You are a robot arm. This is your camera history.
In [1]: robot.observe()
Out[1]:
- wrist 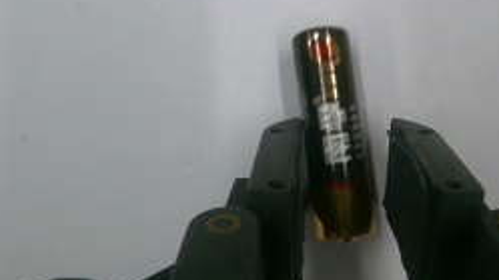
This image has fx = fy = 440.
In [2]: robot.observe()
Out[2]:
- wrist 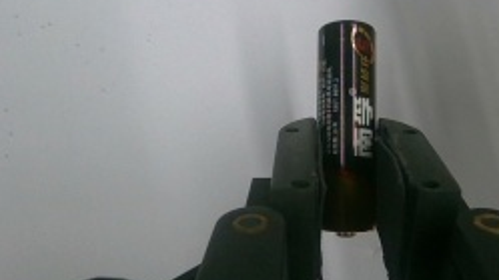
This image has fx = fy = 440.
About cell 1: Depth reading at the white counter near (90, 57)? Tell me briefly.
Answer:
The range from the camera to the white counter near (90, 57) is 11.6 centimeters.
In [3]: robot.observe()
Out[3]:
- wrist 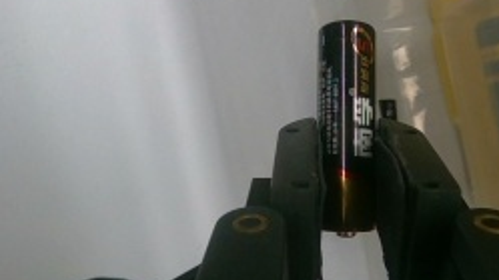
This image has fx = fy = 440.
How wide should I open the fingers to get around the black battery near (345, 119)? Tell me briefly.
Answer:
Edge to edge, the black battery near (345, 119) spans 1.3 centimeters.
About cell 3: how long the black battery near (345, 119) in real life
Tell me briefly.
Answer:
At its longest, the black battery near (345, 119) measures roughly 5.1 centimeters.
